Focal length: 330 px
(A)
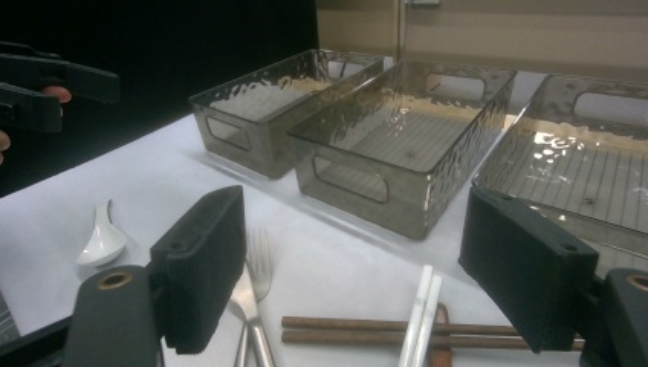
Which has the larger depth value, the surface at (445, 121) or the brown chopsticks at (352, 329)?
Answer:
It would be the surface at (445, 121).
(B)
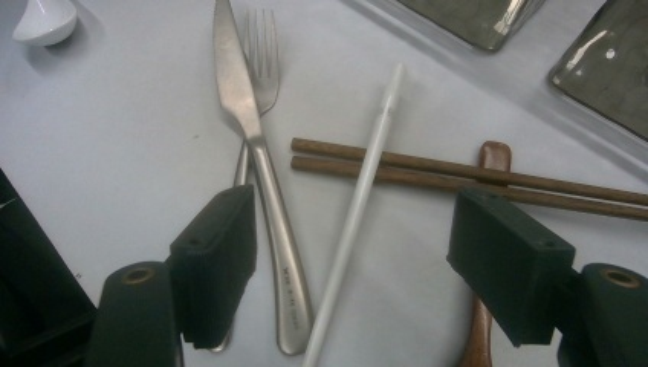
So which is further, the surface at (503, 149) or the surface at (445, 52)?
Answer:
The surface at (445, 52) is deeper.
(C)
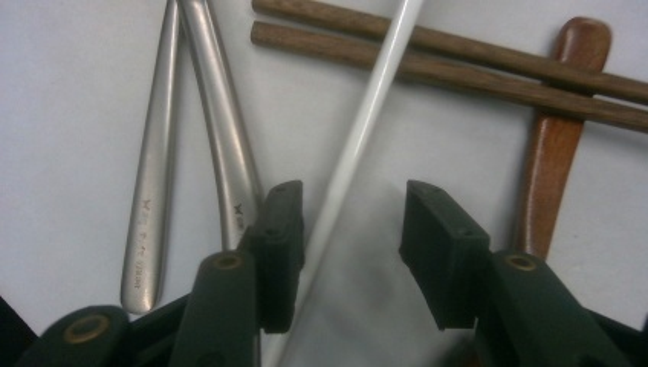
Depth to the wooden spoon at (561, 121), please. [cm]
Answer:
10.8cm.
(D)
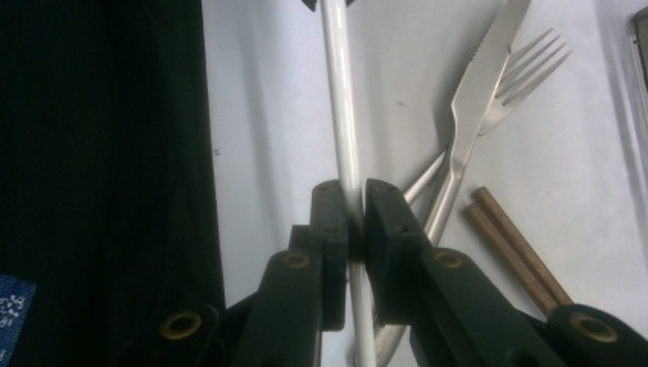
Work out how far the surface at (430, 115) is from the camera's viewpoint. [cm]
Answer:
Somewhere near 17.9cm.
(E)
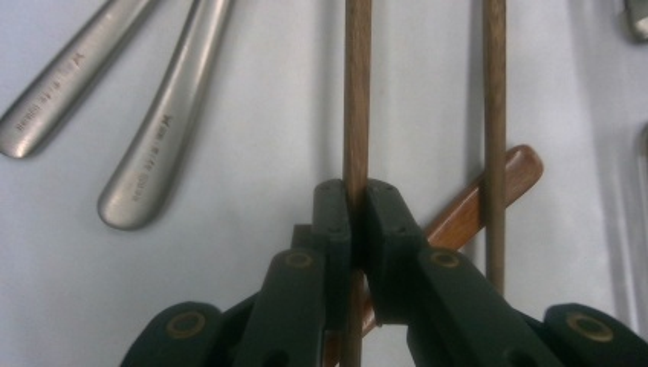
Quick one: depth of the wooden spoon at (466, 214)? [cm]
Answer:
Roughly 12.3cm.
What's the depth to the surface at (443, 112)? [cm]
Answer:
Somewhere near 12.6cm.
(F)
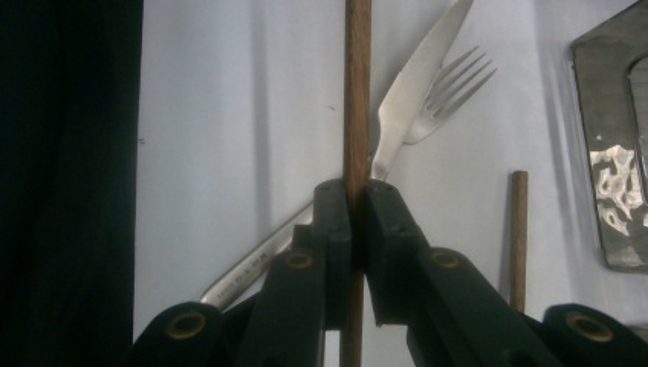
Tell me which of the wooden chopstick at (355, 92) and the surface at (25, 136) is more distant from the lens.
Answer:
The surface at (25, 136) is further away.
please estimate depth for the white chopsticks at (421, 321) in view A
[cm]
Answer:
The white chopsticks at (421, 321) in view A sits about 22.1cm away.
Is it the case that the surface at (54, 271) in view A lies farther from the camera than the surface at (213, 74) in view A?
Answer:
No.
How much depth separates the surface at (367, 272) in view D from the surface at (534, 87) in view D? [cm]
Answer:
The surface at (534, 87) in view D is farther by 10.2cm.
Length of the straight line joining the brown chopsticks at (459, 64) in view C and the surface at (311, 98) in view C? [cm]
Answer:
I get 5.0cm.
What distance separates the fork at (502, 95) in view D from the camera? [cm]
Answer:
I'd say 18.5cm.
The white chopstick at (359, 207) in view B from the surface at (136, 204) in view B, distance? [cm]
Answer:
About 12.6cm apart.
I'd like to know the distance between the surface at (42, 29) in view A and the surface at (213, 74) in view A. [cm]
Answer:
approx 26.4cm
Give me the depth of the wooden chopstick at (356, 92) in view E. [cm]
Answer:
Roughly 9.2cm from the viewpoint.
